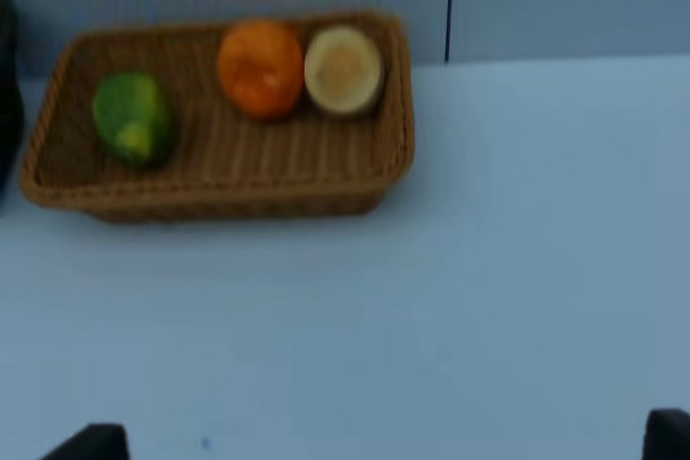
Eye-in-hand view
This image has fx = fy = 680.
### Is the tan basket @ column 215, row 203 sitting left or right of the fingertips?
left

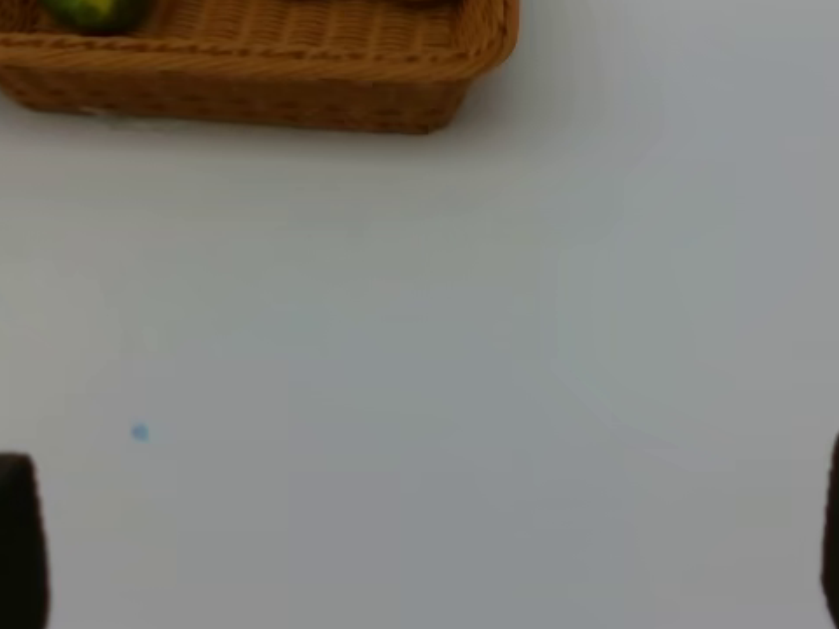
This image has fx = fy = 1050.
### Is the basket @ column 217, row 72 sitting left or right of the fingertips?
left

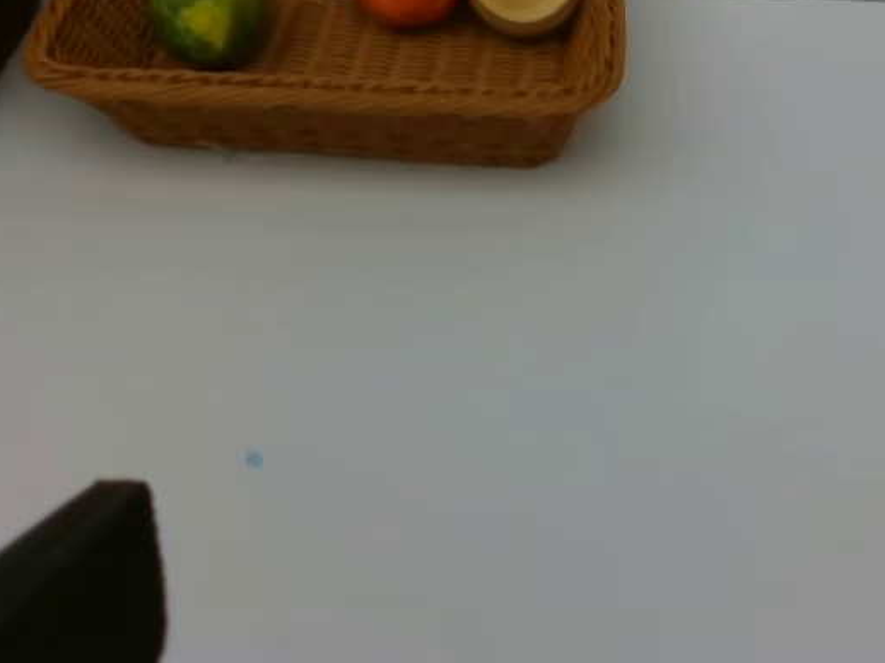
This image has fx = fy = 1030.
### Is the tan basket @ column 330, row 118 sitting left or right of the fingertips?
left

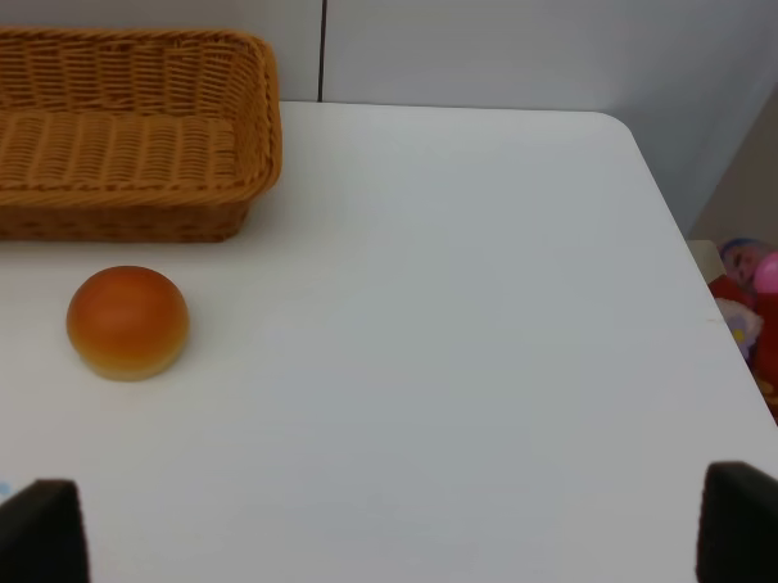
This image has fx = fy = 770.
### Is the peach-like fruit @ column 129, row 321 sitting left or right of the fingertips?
left

